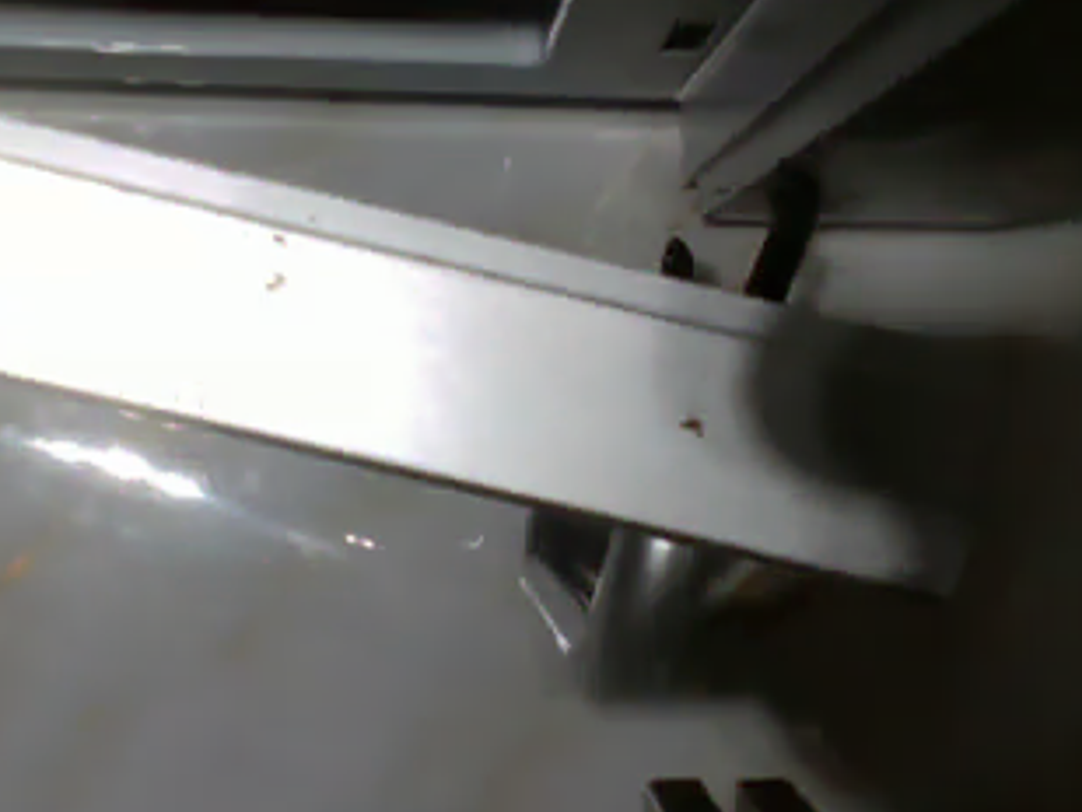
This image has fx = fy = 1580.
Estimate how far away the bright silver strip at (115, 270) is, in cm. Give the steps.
Real size: about 2.2 cm
Edges: (87, 392), (134, 191)
Size in pixels = sqrt((134 - 87)^2 + (392 - 191)^2) = 206 px
Distance from the camera = focal length * real size / size in pixels = 1580 * 2.2 / 206 = 16.9 cm
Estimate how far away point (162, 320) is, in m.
0.172
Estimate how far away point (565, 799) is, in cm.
44.6
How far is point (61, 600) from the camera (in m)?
0.440
